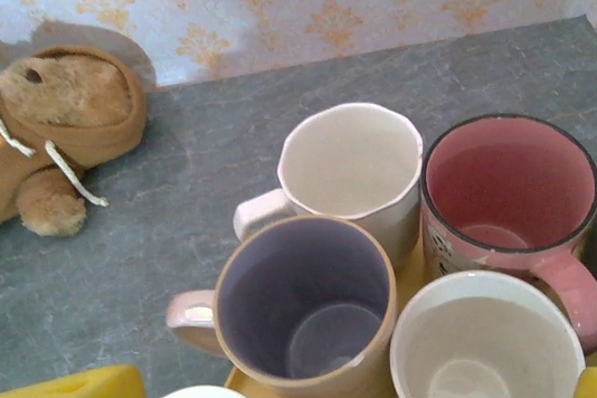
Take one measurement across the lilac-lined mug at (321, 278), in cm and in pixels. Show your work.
Real size ≈ 8.4 cm
Edges: (262, 382), (354, 223)
Size in pixels = √((354 − 262)² + (382 − 223)²) = 184 px
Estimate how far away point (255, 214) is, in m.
0.25
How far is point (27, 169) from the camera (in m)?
0.38
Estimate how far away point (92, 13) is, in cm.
43.2
